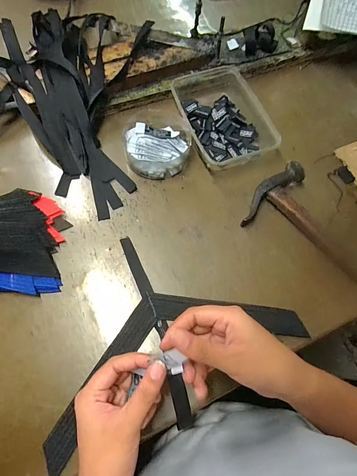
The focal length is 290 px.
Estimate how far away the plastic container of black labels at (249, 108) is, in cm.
45.0
